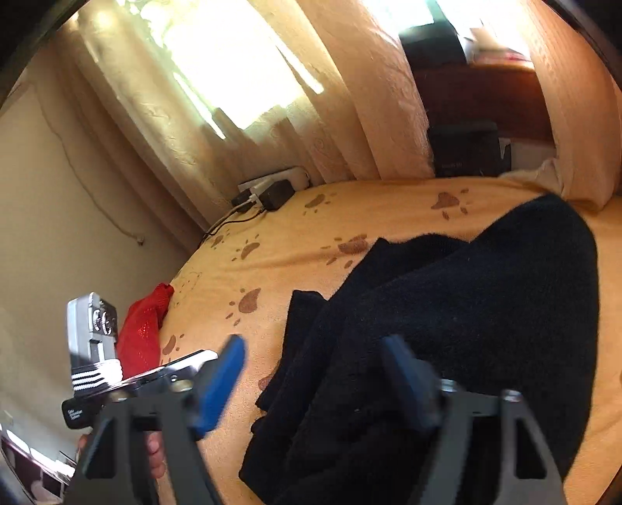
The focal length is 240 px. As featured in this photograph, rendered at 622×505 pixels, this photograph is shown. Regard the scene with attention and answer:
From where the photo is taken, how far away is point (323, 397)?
0.483 ft

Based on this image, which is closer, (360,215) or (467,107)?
(467,107)

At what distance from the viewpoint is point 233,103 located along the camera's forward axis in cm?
36.8

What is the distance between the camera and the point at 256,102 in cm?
34.1

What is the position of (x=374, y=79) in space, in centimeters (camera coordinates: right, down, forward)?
(6.4, -20.7, 18.9)

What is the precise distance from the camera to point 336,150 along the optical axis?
34.5cm

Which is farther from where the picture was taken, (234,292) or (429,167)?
(234,292)

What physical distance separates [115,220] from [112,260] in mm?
180

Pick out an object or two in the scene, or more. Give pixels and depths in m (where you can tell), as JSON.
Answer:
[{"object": "black sweater", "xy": [467, 311]}, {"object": "bed", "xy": [296, 233], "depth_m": 0.370}]

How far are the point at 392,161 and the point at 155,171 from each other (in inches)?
28.22

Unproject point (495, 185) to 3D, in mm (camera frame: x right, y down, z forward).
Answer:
(231, -109, 223)

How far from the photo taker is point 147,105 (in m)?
0.39

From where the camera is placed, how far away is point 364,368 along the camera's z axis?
0.488 ft

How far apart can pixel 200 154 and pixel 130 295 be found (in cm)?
79.3

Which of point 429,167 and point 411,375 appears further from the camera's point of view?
point 429,167

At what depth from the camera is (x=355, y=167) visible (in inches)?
13.85

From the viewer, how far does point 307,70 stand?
0.718ft

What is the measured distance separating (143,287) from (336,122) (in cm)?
111.7
